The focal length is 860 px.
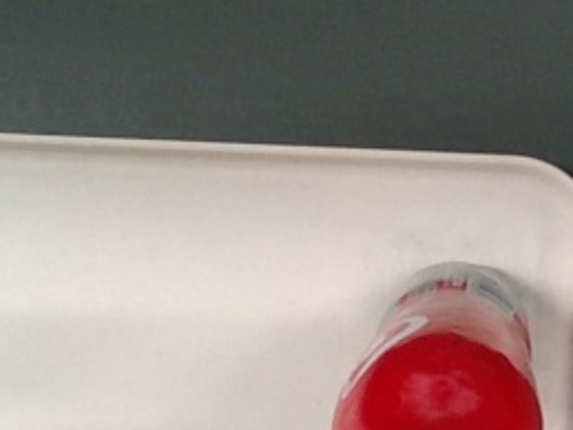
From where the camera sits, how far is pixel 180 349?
336 millimetres

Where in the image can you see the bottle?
[436, 406]

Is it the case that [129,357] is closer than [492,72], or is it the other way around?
[492,72]

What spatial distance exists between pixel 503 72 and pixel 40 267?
0.19 metres

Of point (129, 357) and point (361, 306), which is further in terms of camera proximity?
point (129, 357)

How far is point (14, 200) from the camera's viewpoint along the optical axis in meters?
0.35

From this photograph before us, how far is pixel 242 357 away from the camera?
0.33 m

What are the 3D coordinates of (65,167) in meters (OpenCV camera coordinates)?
(-0.082, -0.017, 0.346)

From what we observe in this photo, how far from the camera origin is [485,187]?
30.8 cm

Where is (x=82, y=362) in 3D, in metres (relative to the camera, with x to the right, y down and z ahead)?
(-0.076, 0.057, 0.344)

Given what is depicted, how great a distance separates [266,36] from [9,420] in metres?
0.18

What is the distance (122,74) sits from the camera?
1.123ft

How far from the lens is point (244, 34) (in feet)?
1.09

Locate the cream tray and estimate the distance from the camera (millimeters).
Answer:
[71, 287], 345 millimeters

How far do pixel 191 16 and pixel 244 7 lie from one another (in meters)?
0.02

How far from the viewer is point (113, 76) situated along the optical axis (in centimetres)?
34.3

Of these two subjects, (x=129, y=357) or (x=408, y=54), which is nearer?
(x=408, y=54)

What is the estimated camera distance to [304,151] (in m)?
0.32

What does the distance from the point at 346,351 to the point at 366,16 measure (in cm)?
12.5
